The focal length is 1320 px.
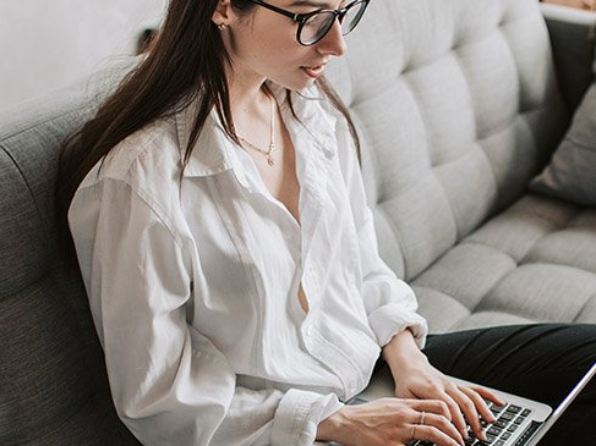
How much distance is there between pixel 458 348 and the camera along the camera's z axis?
68.6 inches

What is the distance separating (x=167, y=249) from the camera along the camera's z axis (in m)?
1.35

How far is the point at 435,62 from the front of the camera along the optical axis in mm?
2201

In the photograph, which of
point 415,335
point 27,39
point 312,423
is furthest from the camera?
point 27,39

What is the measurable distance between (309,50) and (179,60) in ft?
0.46

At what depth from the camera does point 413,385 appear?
1.57 m

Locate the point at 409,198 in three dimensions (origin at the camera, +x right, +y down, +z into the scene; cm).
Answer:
(18, -4, 210)

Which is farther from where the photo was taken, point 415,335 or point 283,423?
point 415,335

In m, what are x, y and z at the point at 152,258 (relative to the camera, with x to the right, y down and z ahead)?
(-0.15, 0.04, 1.35)

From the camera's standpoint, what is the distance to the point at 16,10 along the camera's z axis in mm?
2452

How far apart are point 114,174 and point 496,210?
1.13 m

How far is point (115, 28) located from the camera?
8.82ft

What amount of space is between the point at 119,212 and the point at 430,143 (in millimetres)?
911

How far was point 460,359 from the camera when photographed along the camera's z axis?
1725 millimetres

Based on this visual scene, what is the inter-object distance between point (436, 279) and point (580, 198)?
0.37 m

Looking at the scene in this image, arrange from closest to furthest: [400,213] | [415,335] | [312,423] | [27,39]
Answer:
[312,423] < [415,335] < [400,213] < [27,39]

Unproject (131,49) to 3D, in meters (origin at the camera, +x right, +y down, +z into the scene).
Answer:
(-0.34, -0.36, 2.72)

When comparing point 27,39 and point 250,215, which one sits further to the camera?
point 27,39

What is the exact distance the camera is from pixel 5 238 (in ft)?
4.71

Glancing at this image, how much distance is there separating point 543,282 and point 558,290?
0.11 ft

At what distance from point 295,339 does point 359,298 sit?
0.15 metres

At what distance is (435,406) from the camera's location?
1463mm
